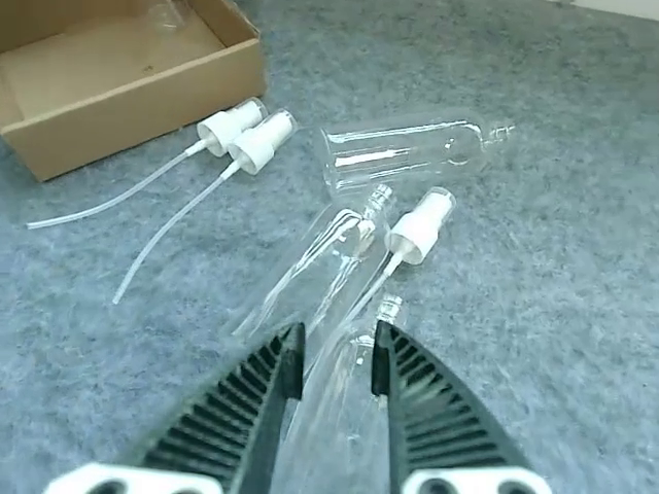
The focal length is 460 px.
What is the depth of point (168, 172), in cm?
28.0
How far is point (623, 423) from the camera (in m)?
0.202
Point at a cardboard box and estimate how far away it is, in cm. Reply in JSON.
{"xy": [97, 81], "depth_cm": 32.2}
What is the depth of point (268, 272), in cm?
24.4
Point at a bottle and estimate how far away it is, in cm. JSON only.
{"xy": [443, 146], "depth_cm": 29.1}
